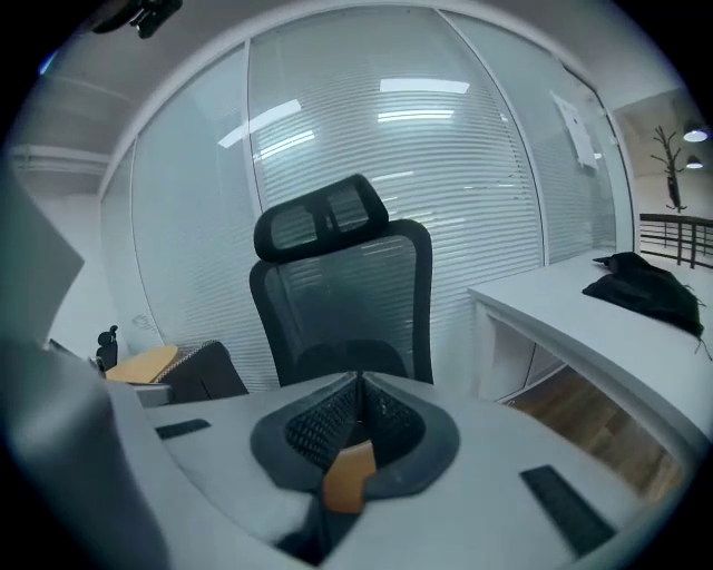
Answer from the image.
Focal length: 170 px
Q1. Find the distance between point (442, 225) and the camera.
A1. 50.7 centimeters.

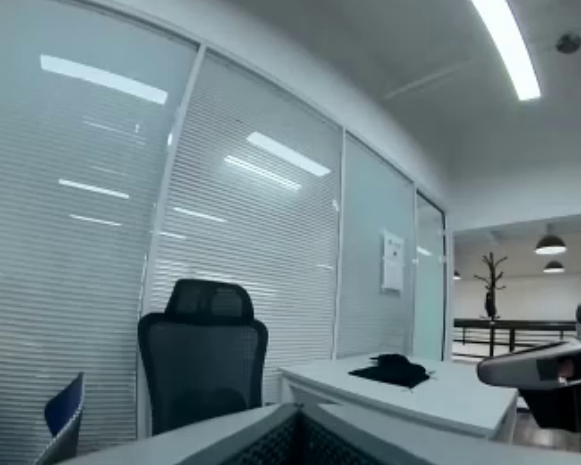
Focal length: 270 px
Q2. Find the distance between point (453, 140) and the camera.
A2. 335.1 centimeters.

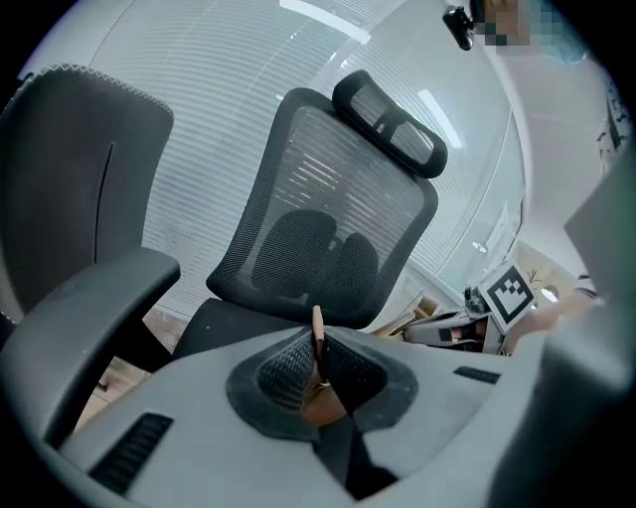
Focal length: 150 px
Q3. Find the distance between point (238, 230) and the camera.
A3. 26.8 centimeters.

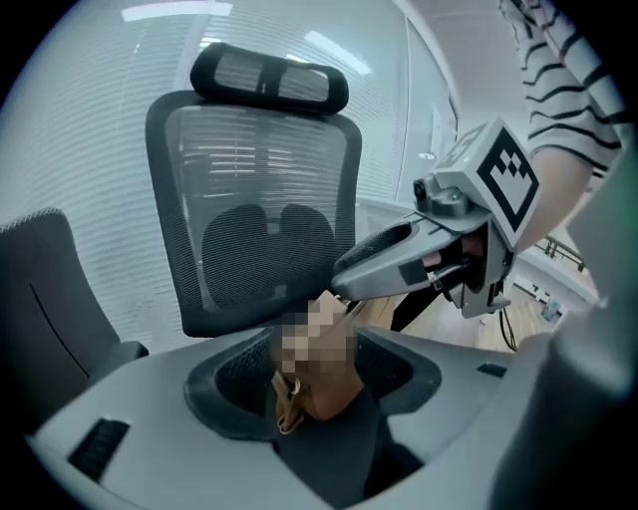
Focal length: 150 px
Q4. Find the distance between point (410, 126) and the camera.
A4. 71.4 centimeters.

